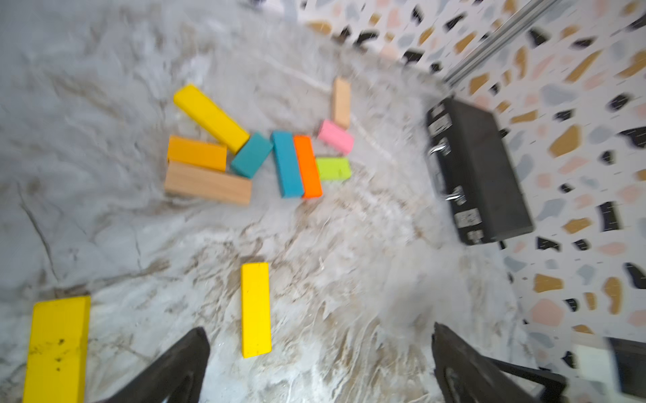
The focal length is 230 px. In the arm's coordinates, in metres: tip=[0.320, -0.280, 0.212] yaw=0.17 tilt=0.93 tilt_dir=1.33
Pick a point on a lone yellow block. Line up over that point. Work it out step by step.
Lone yellow block: at (256, 310)
Going straight down, the gripper lands at: (235, 314)
Offset right in the picture ≈ 0.020 m
Offset up in the picture ≈ 0.005 m
Picture right, in the arm's axes = (cos(yaw), sin(yaw)) = (cos(0.17), sin(0.17)) = (0.986, 0.169)
Picture up, in the arm's axes = (-sin(yaw), cos(yaw)) = (-0.169, 0.986)
Move = offset right × picture right + offset up × picture up = 0.020 × (0.986, 0.169) + 0.005 × (-0.169, 0.986) = (0.019, 0.008) m
Target = tip + move = (0.320, -0.280) + (0.019, 0.008) = (0.339, -0.272) m
Length of the move = √(0.019² + 0.008²) = 0.021 m
Lined up already (within 0.02 m)? 0.021 ≥ 0.02, so no
